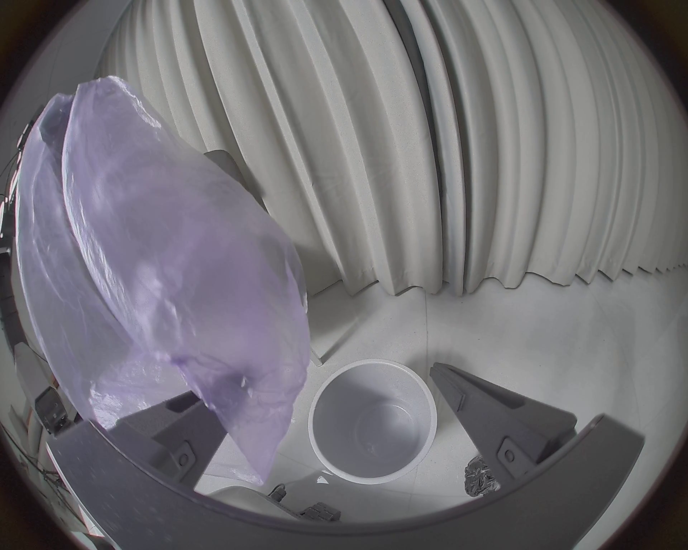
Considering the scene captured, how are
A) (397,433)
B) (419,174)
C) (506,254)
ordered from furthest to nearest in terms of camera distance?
(506,254), (419,174), (397,433)

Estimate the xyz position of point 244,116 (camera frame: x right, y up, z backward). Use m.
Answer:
(-0.364, 0.580, -0.498)

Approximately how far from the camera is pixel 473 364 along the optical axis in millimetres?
463

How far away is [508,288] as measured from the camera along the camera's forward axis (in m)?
0.612

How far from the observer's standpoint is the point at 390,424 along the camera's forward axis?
0.412 meters

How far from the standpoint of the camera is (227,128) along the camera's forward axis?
22.11 inches

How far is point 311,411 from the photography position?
0.301m

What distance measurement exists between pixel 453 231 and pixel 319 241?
56.7 cm

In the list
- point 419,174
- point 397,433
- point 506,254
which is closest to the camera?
point 397,433

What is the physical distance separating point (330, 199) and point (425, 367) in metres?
0.652

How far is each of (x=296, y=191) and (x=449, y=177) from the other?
565 mm

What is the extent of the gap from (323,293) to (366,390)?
61.6cm

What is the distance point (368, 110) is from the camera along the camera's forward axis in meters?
0.425

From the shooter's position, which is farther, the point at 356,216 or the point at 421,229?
the point at 356,216

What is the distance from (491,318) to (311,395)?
0.689 m

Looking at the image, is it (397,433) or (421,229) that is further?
(421,229)

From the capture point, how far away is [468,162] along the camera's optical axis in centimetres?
40.8

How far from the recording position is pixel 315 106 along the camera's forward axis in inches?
18.66

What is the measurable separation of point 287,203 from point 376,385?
27.91 inches

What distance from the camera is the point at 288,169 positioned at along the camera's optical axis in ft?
2.167

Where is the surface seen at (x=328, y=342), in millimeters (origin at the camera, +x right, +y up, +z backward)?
(-60, -269, -715)

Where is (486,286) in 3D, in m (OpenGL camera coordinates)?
(0.609, -0.048, -0.669)

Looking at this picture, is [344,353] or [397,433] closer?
[397,433]
